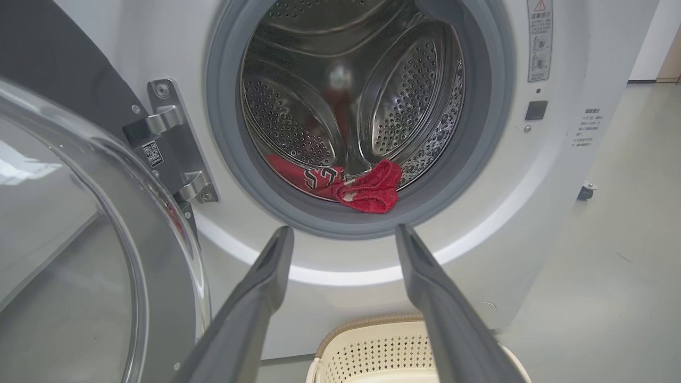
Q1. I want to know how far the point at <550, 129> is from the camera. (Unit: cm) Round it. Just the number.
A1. 29

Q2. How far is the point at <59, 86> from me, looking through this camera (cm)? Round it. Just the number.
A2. 15

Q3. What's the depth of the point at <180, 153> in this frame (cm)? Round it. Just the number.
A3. 26

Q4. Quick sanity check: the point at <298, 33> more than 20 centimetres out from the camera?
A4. Yes

